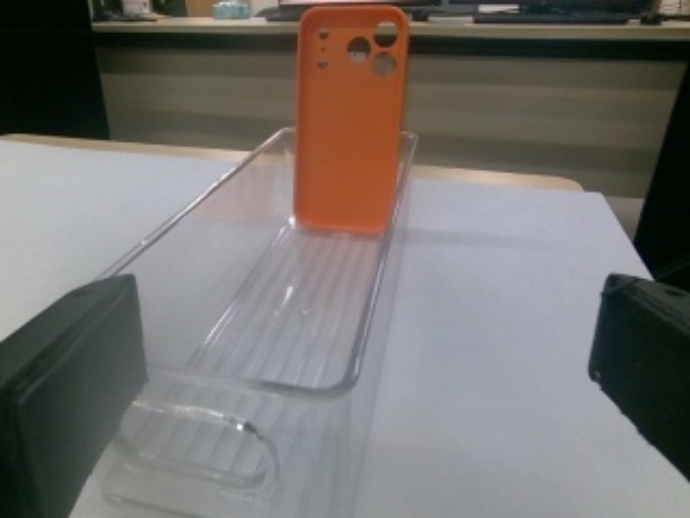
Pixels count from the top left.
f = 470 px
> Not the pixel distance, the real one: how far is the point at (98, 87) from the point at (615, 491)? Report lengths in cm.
Roughly 147.6 cm in a straight line.
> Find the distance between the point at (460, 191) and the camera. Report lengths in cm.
Roughly 43.3 cm from the viewpoint.
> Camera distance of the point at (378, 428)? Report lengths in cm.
It's 20.2 cm away.
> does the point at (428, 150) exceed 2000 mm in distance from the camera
no
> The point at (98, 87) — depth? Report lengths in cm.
I'd say 128.1 cm.
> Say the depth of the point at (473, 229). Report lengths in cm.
Somewhere near 36.6 cm.
